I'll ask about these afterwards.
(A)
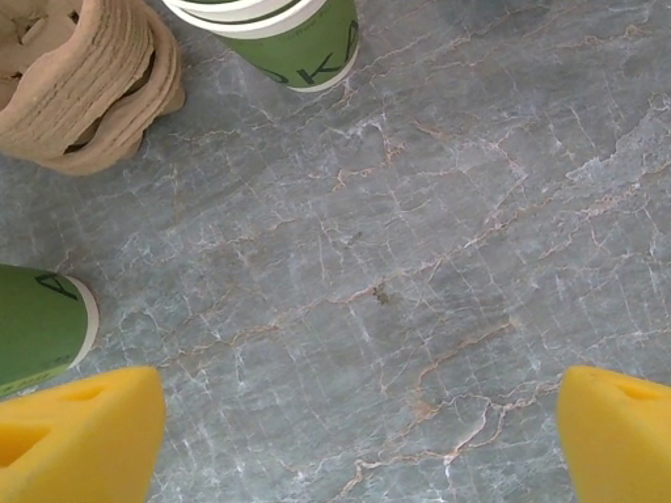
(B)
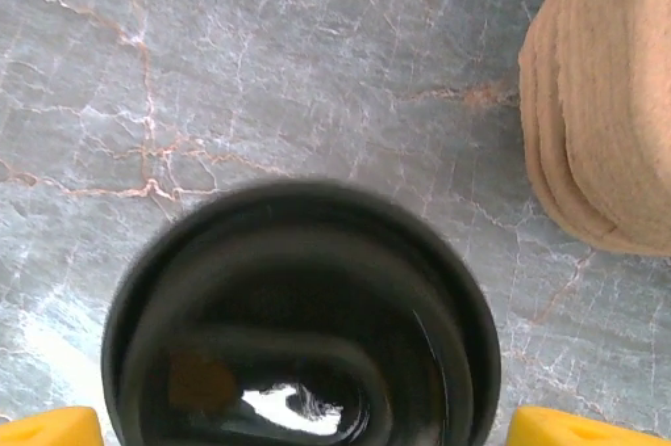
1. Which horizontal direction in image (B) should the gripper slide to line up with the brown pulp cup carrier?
right
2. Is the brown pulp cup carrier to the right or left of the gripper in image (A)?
left
